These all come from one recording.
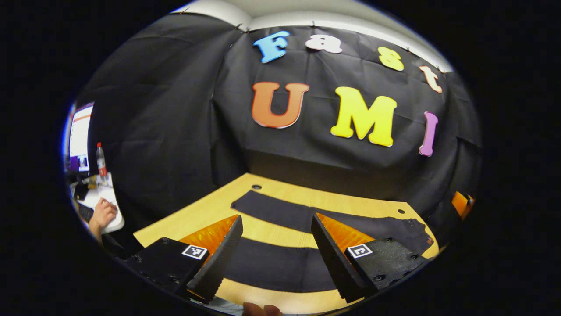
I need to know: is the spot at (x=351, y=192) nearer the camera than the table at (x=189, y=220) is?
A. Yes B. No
B. No
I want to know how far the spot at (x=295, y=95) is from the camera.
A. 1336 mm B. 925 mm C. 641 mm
C. 641 mm
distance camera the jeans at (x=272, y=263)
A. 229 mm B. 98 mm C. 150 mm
A. 229 mm
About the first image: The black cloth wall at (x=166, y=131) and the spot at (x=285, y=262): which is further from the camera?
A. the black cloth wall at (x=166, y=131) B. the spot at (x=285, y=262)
A. the black cloth wall at (x=166, y=131)
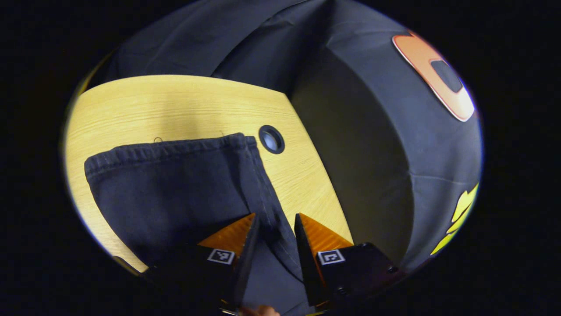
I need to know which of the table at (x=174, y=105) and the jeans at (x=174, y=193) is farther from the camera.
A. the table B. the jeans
A. the table
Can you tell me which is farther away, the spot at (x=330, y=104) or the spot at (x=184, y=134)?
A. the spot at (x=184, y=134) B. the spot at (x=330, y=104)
B. the spot at (x=330, y=104)
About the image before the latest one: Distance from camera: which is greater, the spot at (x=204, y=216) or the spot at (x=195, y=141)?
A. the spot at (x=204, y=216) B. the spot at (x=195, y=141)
B. the spot at (x=195, y=141)
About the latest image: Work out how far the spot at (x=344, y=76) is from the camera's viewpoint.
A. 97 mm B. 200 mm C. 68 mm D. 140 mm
B. 200 mm
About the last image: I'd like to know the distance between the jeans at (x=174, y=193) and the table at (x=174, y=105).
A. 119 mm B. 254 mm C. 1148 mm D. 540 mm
A. 119 mm
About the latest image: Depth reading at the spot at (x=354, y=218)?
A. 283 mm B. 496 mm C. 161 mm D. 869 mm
A. 283 mm
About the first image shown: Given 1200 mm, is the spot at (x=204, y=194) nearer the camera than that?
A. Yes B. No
A. Yes
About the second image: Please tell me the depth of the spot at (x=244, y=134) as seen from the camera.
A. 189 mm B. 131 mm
A. 189 mm
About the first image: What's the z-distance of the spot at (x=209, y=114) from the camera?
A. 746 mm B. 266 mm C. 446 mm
A. 746 mm
